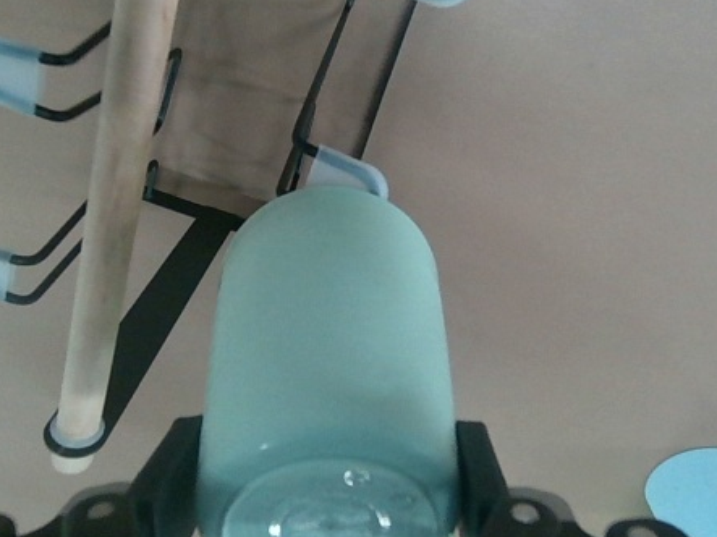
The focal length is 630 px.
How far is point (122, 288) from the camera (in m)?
0.174
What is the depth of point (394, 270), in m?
0.162
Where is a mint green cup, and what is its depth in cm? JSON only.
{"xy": [327, 490], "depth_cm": 12.1}
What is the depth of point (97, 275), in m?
0.167
